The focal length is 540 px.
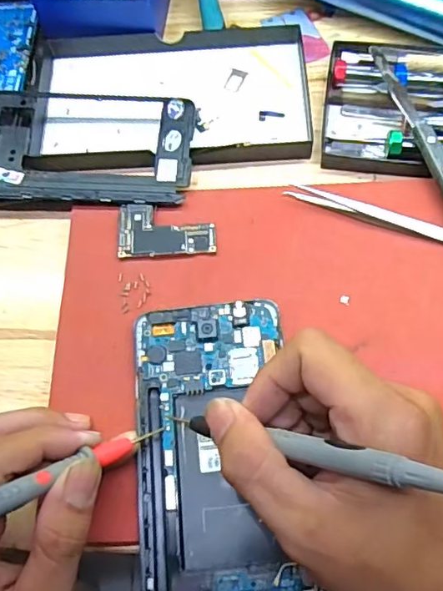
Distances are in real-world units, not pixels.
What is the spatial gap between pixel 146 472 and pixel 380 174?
0.732 feet

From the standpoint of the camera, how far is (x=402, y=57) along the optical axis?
1.156 ft

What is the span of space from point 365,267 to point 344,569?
0.540ft

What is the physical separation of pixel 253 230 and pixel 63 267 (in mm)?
113

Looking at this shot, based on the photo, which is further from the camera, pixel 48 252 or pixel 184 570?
pixel 48 252

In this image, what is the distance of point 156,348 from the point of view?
0.932 feet

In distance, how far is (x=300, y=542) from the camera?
7.35 inches

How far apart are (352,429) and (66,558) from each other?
0.12 meters

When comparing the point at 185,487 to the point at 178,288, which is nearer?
the point at 185,487

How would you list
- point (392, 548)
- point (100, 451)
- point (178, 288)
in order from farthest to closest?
1. point (178, 288)
2. point (100, 451)
3. point (392, 548)

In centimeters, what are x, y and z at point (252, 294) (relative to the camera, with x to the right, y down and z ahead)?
(1.7, -0.1, 29.5)

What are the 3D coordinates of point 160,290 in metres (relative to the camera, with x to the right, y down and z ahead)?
(-0.034, -0.003, 0.304)

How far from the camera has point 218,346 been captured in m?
0.28

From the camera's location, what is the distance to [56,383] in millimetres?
288

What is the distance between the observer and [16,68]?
38.3 cm

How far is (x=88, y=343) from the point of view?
294 millimetres

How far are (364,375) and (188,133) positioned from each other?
20.6cm

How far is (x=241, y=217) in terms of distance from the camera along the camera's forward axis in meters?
0.32

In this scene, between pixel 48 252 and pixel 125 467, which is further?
pixel 48 252

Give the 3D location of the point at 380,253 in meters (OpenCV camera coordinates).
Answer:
(0.091, -0.024, 0.303)

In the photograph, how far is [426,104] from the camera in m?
0.34

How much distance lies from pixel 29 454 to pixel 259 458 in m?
0.10

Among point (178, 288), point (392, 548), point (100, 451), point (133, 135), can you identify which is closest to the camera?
point (392, 548)
